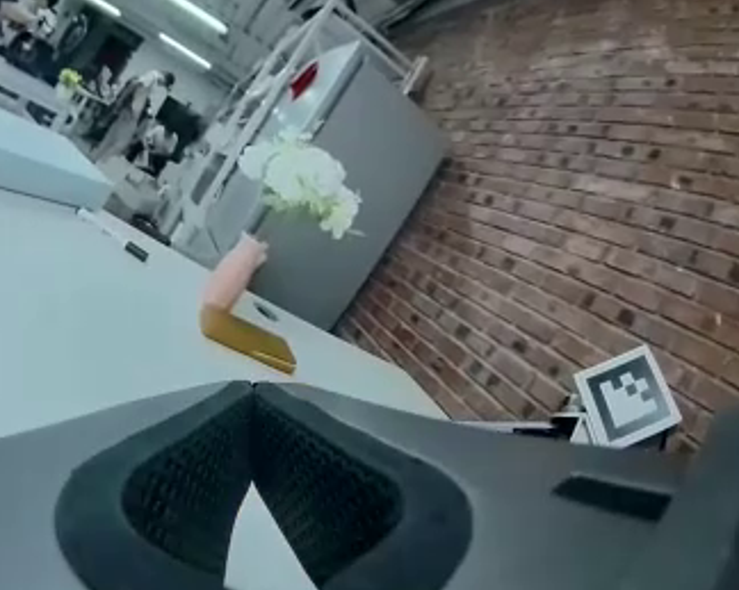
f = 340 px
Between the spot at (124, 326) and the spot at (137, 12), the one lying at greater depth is the spot at (137, 12).
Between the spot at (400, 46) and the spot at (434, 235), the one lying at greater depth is the spot at (400, 46).
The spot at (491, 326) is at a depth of 1.05 metres.
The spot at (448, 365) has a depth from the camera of 1.09 metres.
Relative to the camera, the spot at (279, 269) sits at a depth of 1.17 metres.
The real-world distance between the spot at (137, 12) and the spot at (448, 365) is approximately 5.16 metres.
